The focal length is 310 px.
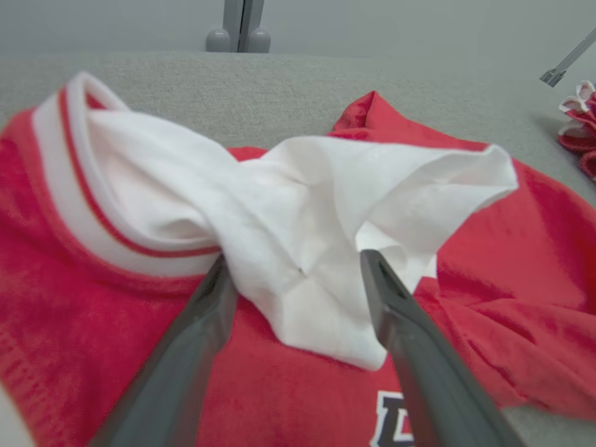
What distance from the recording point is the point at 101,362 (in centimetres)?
9.8

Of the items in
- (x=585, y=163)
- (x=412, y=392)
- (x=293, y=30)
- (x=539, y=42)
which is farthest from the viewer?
(x=539, y=42)

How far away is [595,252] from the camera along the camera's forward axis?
0.498ft

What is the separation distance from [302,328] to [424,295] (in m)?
0.06

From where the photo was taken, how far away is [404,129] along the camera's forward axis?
18.3cm

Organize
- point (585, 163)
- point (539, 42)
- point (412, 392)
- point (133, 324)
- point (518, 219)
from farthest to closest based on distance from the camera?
point (539, 42) > point (585, 163) > point (518, 219) > point (133, 324) > point (412, 392)

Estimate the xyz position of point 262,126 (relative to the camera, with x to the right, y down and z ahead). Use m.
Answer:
(-0.022, -0.060, 0.190)

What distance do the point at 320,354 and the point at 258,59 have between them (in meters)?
0.23

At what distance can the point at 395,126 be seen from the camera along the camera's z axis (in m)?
0.18

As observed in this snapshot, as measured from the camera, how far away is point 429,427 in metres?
0.06

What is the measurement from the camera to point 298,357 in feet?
0.37

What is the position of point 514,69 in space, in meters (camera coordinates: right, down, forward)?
(0.628, -0.447, 0.840)

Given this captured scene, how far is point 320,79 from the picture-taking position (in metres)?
0.24

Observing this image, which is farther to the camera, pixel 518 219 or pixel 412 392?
pixel 518 219

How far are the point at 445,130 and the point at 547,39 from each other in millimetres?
888

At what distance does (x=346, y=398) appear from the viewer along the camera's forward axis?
106 millimetres

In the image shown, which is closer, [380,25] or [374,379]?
[374,379]

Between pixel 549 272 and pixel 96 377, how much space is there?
20.6cm

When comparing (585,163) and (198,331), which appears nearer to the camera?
(198,331)

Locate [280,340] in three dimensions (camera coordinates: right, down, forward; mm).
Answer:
(-6, 42, 112)

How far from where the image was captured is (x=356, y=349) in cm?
10.7

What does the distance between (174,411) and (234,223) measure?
5.3 cm

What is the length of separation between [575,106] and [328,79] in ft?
0.82
